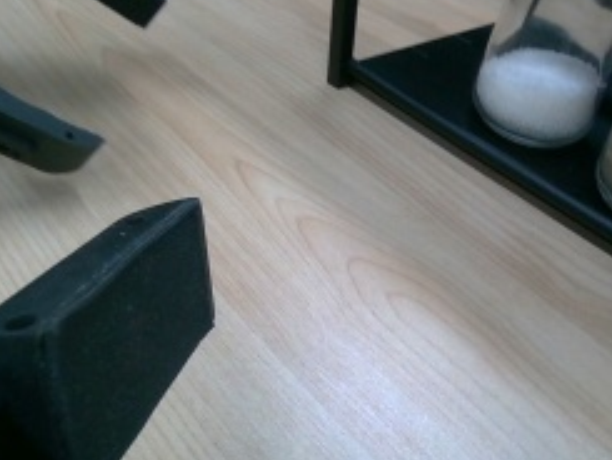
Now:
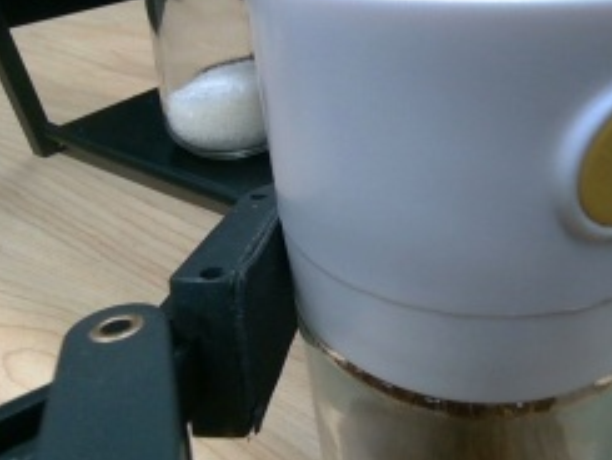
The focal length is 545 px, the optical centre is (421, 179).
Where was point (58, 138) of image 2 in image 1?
[356, 74]
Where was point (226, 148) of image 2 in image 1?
[534, 136]
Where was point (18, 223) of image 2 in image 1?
[342, 156]
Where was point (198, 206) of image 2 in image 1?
[499, 184]
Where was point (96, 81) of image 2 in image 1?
hidden
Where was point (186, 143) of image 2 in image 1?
[494, 120]
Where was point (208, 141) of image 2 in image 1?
[522, 126]
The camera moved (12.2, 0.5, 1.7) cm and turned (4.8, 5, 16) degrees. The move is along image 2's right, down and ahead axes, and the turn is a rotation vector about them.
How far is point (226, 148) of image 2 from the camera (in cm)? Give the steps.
In image 1: (534, 136)
Lens distortion: small
Corrected for the turn = (534, 136) rotated by (-4.8, -5, -16) degrees = (476, 159)
Disparity in x = 476 − 226 = 250 px
Pixels from centre = 476 − 421 = 55 px
Depth = (focal length × move right − pixels from centre × move ahead) ÷ disparity = (545 × 12.2 − 55 × 1.7) ÷ 250 = (6649 − 93.5) ÷ 250 = 6555.5 ÷ 250 = 26.2 cm
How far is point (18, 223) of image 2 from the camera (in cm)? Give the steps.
In image 1: (342, 156)
Lens distortion: small
Corrected for the turn = (342, 156) rotated by (-4.8, -5, -16) degrees = (296, 231)
Disparity in x = 296 − 18 = 278 px
Pixels from centre = 296 − 421 = -125 px
Depth = (focal length × move right − pixels from centre × move ahead) ÷ disparity = (545 × 12.2 − (-125) × 1.7) ÷ 278 = (6649 − (-212.5)) ÷ 278 = 6861.5 ÷ 278 = 24.7 cm
